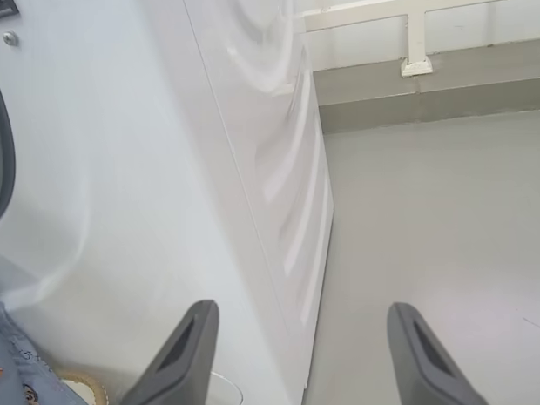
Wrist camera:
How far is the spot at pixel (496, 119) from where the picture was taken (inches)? 36.1 in.
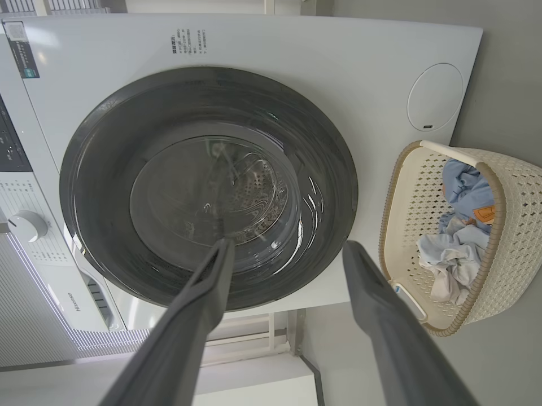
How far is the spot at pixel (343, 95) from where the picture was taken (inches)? 16.7 in.
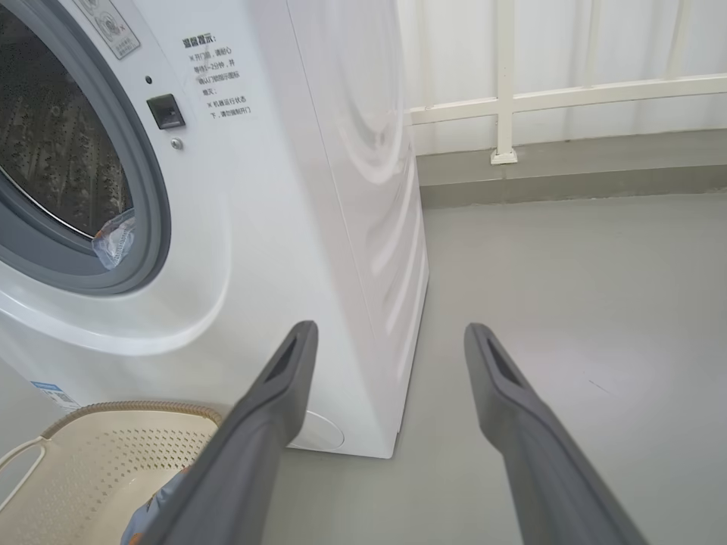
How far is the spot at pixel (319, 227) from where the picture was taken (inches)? 11.1 in.
